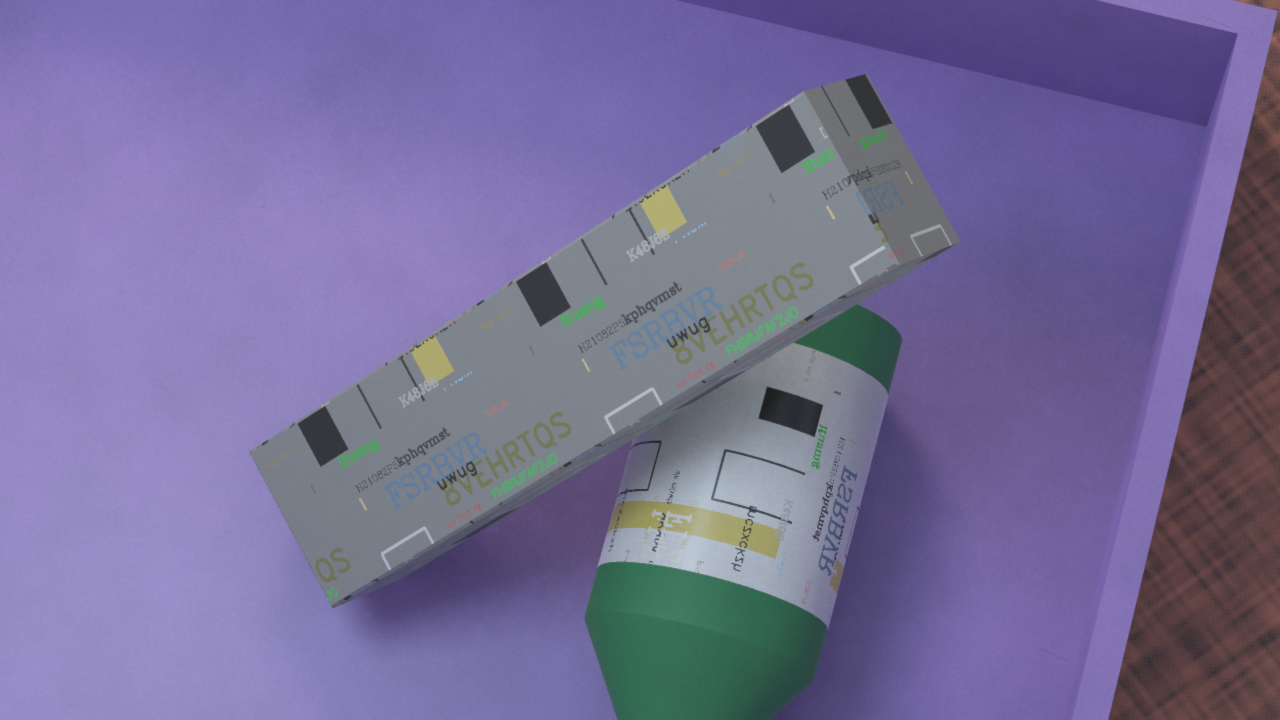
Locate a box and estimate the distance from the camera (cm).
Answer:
[607, 338], 87.8 cm

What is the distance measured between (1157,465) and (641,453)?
0.128 meters

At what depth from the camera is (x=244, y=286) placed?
98.5cm

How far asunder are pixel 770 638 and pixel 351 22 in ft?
0.717

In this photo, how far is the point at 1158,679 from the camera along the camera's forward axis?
0.951 m

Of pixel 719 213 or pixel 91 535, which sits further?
pixel 91 535

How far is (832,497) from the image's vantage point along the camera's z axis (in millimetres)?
914

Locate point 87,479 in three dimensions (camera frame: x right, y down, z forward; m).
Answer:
(-0.145, 0.031, 0.973)

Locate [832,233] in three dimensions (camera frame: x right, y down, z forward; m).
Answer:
(0.044, -0.029, 0.842)

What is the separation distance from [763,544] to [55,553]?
7.64 inches

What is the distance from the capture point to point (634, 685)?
90.7 centimetres

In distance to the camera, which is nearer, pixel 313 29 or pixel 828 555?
pixel 828 555

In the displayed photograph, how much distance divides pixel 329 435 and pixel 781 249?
0.460 ft

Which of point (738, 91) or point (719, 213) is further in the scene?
point (738, 91)

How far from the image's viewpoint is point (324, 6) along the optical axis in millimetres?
1004

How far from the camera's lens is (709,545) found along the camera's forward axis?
0.901 m

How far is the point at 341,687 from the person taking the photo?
0.956 meters

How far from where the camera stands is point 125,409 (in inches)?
38.48
